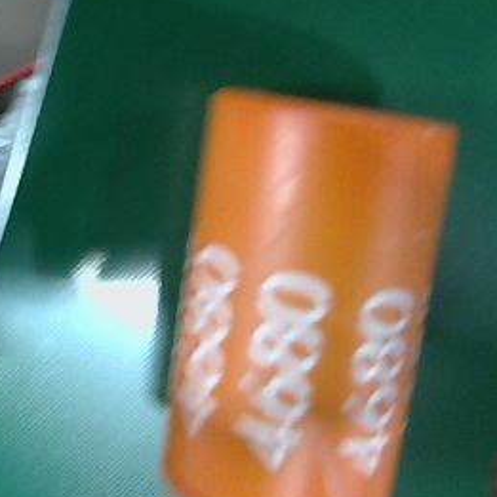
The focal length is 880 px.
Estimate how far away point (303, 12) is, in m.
0.19
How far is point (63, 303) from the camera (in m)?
0.20
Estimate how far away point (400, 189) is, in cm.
16.2
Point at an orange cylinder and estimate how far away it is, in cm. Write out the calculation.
Position in the image: (322, 195)
Edges: (181, 305), (418, 345)
Apparent span = sqrt((418 - 181)**2 + (345 - 305)**2) = 240 px
Physical span ~ 4.7 cm
Depth = focal length * physical span / apparent span = 880 * 4.7 / 240 = 17.2 cm
